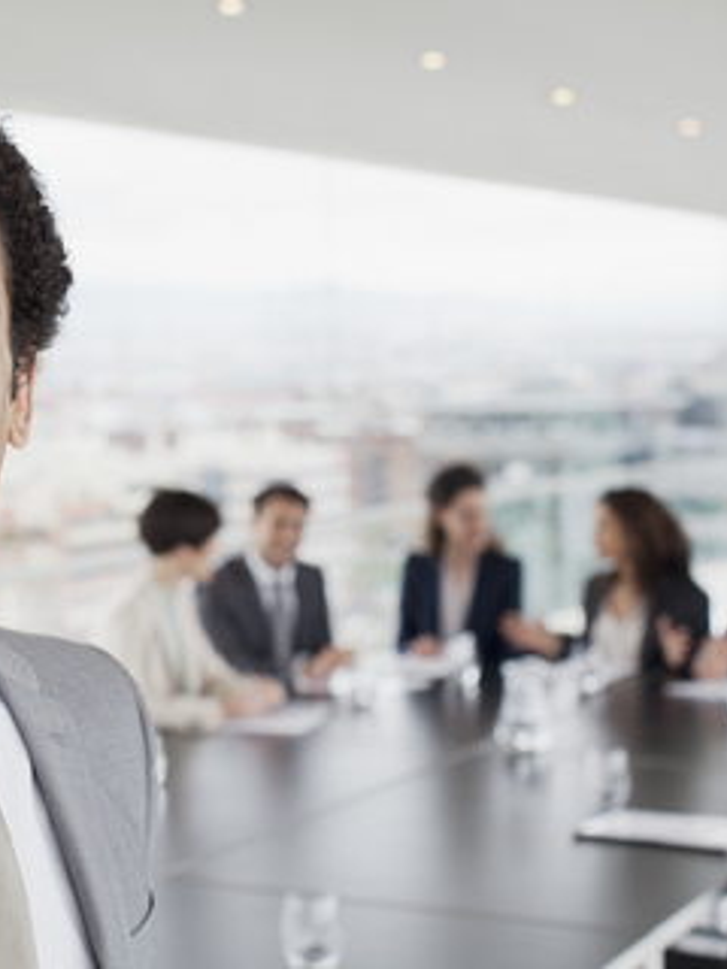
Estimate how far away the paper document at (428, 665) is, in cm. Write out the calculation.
Edge pixels: (397, 663), (467, 664)
True span ~ 21.2 cm
Span in pixels = sqrt((467 - 397)**2 + (664 - 663)**2) = 70 px
Focal length ~ 1690 px
Depth = focal length * true span / span in pixels = 1690 * 21.2 / 70 = 511.8 cm
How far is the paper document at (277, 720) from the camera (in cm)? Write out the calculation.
Edge pixels: (224, 732), (328, 702)
True span ~ 28.0 cm
Span in pixels = sqrt((328 - 224)**2 + (732 - 702)**2) = 108 px
Depth = focal length * true span / span in pixels = 1690 * 28.0 / 108 = 438.1 cm
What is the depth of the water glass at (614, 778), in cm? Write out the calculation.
Edge pixels: (616, 747), (616, 809)
True span ~ 12.4 cm
Span in pixels = 809 - 747 = 62 px
Depth = focal length * true span / span in pixels = 1690 * 12.4 / 62 = 338.0 cm
